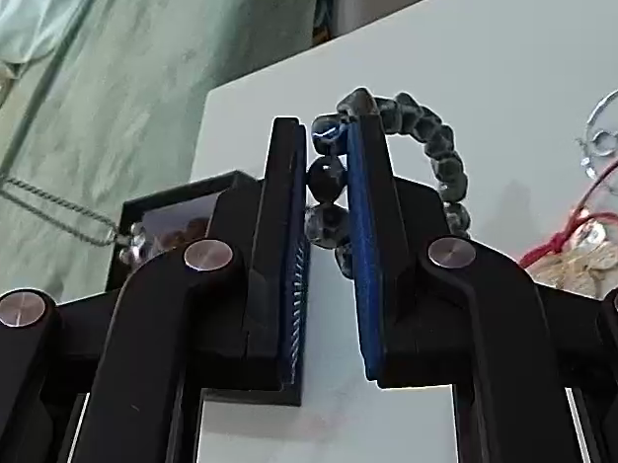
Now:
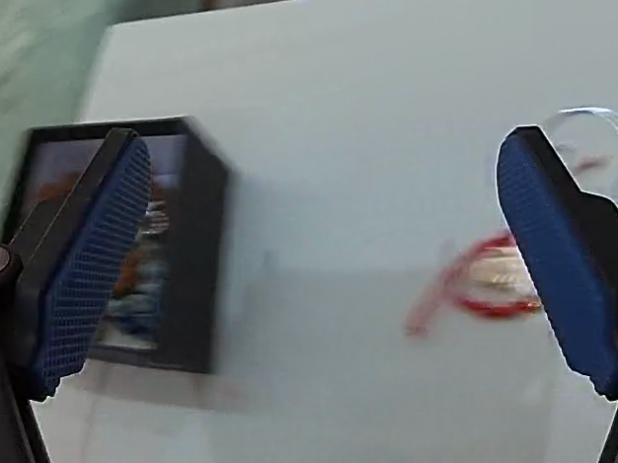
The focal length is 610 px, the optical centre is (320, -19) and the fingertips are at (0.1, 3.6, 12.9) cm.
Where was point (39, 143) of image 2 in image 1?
[139, 214]
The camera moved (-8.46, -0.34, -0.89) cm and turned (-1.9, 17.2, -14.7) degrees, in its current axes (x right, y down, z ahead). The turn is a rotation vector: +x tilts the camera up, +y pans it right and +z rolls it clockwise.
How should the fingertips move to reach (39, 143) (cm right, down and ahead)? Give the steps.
Same point in image 1: (139, 214)
Lens distortion: large, but it mostly cancels out here
With the camera's turn undone = (139, 214) rotated by (1.9, -17.2, 14.7) degrees = (-145, 141)
Parallax in x = -145 - 39 = -184 px
Pixels from centre = -145 - 320 = -465 px
Depth = (focal length * move right - pixels from centre * move ahead) / parallax = (610 * (-8.46) - (-465) * (-0.89)) / (-184) = (-5160.6 - 413.85) / (-184) = -5574.45 / (-184) = 30.3 cm
Right of the camera ≈ -15.5 cm
Down from the camera ≈ 8.9 cm
Offset = (right, down, depth) - fingertips = (-15.5, 8.9, 30.3) - (0.1, 3.6, 12.9) = (-15.6, 5.3, 17.4) cm
Between the fingers? no
